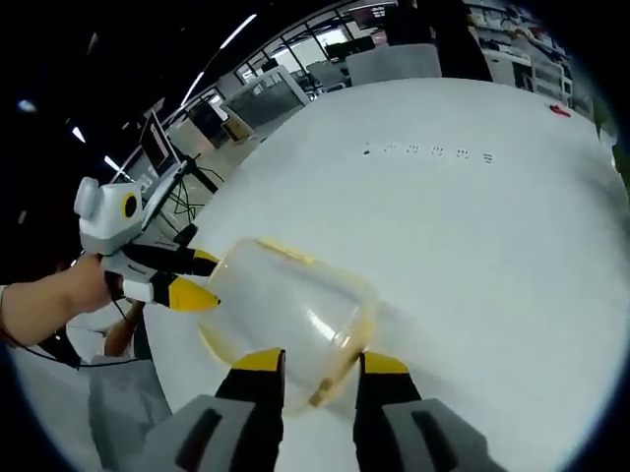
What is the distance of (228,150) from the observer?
3895 millimetres

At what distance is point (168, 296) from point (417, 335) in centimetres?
22.0

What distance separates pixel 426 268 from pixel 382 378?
0.14 metres

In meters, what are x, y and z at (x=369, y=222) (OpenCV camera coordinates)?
(0.065, -0.035, 0.247)

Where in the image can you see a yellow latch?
(335,379)

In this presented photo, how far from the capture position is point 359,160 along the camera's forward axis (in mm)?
326

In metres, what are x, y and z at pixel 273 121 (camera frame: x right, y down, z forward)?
(-0.260, -0.775, 1.041)

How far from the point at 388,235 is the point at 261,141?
1.21m

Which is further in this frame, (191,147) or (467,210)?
(191,147)

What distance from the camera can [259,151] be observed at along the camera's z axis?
62.4 centimetres

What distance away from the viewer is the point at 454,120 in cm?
27.9

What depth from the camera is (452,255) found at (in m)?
0.17

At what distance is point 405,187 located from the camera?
249 mm

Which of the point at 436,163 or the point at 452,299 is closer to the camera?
the point at 452,299

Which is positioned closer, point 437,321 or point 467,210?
point 437,321

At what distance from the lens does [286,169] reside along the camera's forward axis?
1.422ft

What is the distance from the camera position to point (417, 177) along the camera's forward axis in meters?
0.25

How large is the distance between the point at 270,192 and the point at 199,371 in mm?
360
